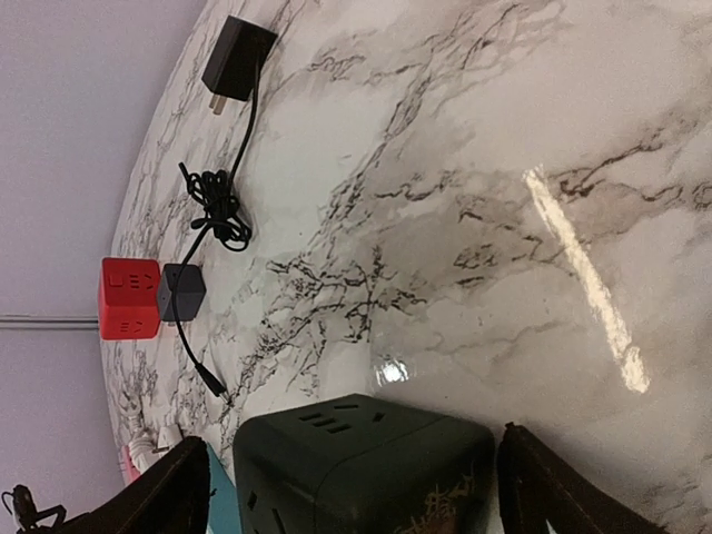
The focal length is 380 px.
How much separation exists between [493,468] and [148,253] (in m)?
0.41

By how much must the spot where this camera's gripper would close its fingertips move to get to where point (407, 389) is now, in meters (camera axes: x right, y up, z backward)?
(0.020, 0.008, -0.033)

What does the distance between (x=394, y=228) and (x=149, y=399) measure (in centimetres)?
40.5

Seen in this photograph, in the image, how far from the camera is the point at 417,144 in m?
0.13

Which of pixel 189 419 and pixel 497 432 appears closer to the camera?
pixel 497 432

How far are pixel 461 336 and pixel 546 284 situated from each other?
32 mm

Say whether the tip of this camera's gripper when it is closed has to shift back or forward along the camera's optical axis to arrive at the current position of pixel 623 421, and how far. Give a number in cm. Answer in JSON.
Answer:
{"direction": "back", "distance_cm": 2.0}

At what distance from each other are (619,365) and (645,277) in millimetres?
23

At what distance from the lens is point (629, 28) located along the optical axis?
7.1cm

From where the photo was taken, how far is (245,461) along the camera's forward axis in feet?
0.31

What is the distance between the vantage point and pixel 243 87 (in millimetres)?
218

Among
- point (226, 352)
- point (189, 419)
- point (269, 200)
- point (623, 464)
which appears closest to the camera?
point (623, 464)

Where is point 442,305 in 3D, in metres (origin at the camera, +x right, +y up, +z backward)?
(0.030, -0.013, -0.118)

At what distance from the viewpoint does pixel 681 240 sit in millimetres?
67

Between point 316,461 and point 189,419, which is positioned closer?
point 316,461

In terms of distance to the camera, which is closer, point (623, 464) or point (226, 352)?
point (623, 464)

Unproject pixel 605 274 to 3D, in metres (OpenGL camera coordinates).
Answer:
(0.065, -0.003, -0.081)

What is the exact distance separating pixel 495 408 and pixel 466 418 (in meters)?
0.01

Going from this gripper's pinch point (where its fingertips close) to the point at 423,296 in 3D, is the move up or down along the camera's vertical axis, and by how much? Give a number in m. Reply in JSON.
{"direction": "up", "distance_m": 0.041}

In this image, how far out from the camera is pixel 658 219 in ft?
0.23

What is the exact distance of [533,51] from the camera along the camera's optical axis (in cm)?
9.4

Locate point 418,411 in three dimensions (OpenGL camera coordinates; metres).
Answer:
(0.022, -0.046, -0.112)

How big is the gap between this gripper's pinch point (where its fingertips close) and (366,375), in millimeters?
49

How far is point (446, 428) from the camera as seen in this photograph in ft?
0.31

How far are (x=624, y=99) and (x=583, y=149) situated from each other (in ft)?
0.06

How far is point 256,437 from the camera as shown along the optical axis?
0.313ft

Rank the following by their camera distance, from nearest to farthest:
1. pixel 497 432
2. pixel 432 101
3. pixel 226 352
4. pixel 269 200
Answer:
pixel 497 432
pixel 432 101
pixel 269 200
pixel 226 352
